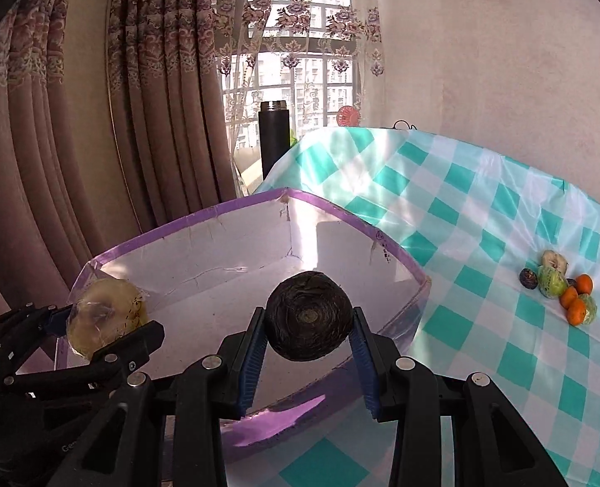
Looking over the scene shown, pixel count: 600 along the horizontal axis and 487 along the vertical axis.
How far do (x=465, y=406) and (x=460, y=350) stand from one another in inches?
9.49

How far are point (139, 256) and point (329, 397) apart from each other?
28.3 centimetres

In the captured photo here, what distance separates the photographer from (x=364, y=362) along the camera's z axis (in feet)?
0.285

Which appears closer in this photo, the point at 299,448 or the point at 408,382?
the point at 408,382

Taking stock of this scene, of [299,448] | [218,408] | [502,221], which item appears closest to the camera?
[218,408]

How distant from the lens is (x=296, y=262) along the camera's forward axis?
0.400m

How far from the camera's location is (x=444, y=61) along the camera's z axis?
0.633 m

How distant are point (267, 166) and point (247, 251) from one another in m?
0.246

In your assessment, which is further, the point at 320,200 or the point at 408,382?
the point at 320,200

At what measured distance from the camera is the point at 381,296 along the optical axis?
25.9 centimetres

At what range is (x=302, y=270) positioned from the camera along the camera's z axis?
385 mm

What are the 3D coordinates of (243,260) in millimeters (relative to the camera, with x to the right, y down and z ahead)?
(-85, 26, 379)

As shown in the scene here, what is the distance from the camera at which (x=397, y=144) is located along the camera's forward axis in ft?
1.609

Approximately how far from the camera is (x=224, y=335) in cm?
29.5

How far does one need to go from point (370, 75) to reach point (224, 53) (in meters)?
0.661

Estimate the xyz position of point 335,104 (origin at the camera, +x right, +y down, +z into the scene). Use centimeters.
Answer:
(19.1, -78.0, 127.0)

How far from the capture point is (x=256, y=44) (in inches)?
30.35
